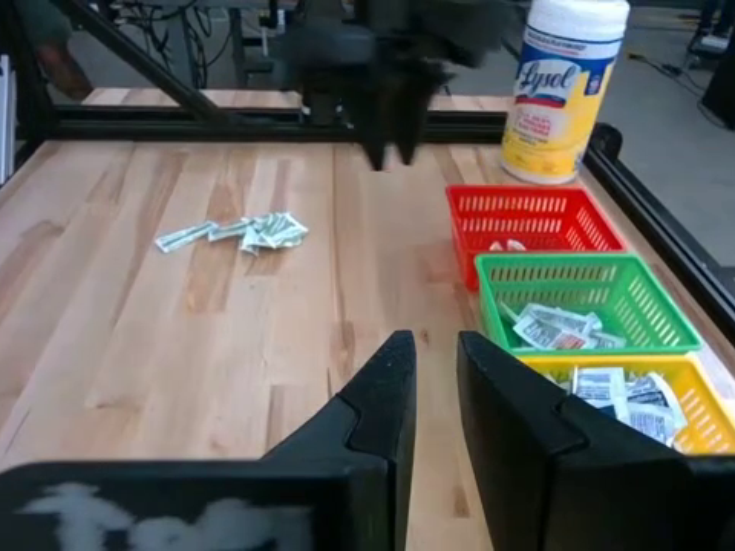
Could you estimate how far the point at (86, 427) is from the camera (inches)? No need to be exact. Approximately 14 inches
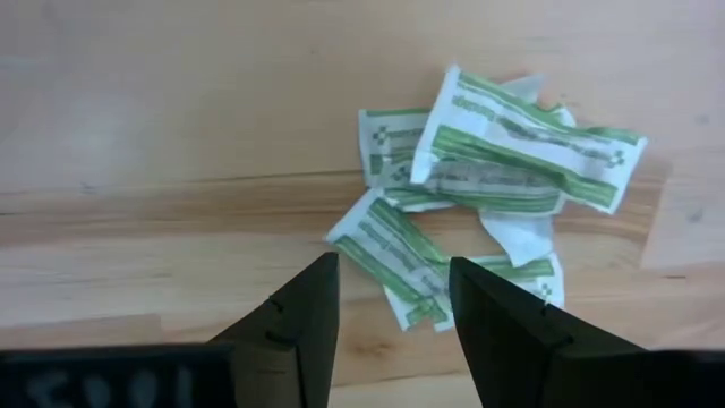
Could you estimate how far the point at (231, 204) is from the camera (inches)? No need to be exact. Approximately 4 inches
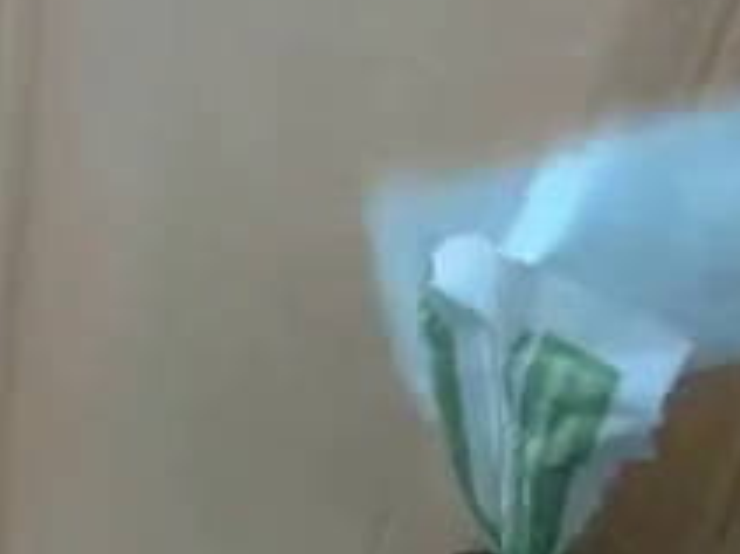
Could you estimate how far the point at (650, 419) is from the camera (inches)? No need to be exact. Approximately 4 inches
